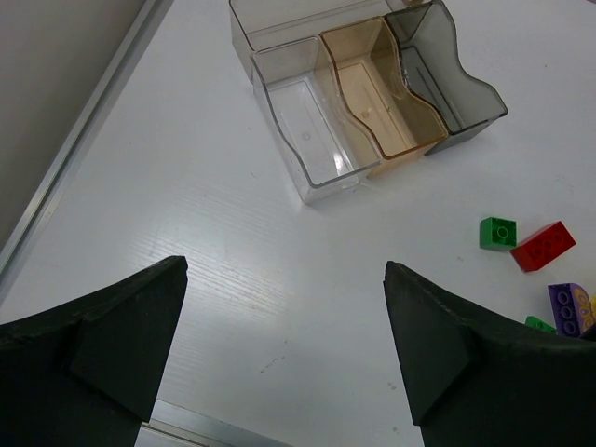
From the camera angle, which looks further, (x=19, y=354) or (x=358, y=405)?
(x=358, y=405)

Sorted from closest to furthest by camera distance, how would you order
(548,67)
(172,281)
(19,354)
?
(19,354)
(172,281)
(548,67)

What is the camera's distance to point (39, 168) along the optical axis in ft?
1.30

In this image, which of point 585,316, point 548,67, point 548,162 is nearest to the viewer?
point 585,316

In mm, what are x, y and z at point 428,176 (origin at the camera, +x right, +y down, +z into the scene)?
(156, -60, 435)

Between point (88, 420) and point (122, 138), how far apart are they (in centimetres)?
37.6

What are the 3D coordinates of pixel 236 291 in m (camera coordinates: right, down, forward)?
(-0.064, 0.067, 0.376)

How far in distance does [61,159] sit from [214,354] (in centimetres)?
26.7

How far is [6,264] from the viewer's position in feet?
1.19

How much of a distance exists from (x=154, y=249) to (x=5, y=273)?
14.5 centimetres

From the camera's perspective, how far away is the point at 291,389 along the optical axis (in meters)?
0.36

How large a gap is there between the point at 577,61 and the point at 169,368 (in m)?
0.65

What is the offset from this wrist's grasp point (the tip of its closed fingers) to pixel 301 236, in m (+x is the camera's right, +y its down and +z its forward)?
(0.010, -0.007, 0.249)

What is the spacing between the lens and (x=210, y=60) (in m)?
0.43

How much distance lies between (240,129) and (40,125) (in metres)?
0.21

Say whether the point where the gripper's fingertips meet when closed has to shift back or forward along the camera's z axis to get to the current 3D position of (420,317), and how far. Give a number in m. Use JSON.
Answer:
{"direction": "back", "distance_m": 0.045}

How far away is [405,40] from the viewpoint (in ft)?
1.54

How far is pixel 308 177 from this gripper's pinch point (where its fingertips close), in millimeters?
205

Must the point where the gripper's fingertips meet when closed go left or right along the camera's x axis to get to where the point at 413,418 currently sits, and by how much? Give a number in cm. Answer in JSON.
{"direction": "right", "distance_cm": 4.2}

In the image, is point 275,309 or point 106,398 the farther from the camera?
point 275,309

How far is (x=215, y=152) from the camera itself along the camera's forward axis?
40.9 centimetres

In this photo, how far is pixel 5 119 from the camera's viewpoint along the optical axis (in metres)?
0.35

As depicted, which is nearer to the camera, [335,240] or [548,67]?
[335,240]

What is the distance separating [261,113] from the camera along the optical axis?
0.43 metres

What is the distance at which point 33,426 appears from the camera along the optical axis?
0.07 m

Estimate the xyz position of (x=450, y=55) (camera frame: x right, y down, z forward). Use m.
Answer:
(0.183, -0.206, 0.435)
